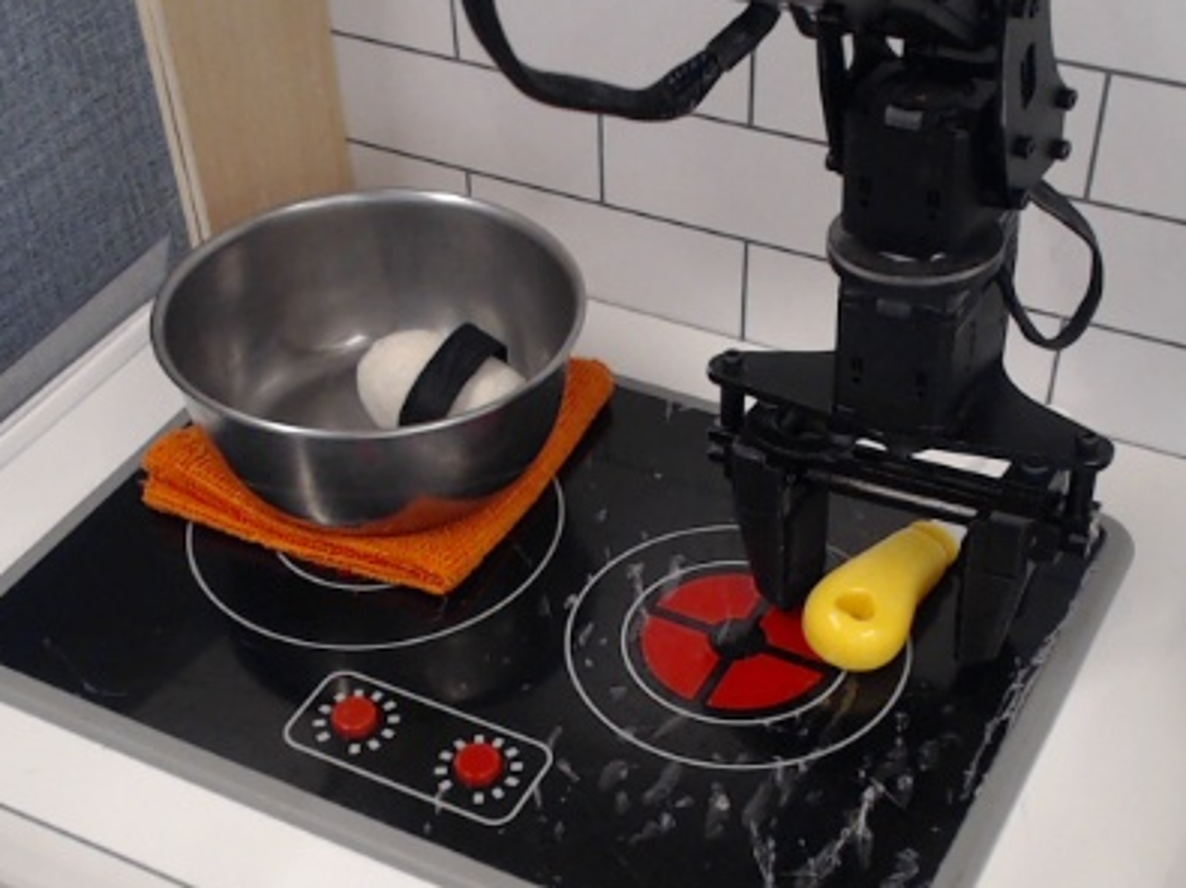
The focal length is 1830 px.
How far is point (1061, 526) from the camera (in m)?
0.44
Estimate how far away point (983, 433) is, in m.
0.44
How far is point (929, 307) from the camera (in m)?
0.41
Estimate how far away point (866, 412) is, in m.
0.44
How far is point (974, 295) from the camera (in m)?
0.42
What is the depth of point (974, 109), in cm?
39.0
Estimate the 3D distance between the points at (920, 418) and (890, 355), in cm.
1.7
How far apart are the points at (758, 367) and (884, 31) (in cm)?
10.6
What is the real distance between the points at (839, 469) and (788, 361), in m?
0.03
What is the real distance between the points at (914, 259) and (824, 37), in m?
0.05
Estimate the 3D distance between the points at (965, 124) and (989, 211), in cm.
3.3
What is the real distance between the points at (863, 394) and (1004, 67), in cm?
8.9
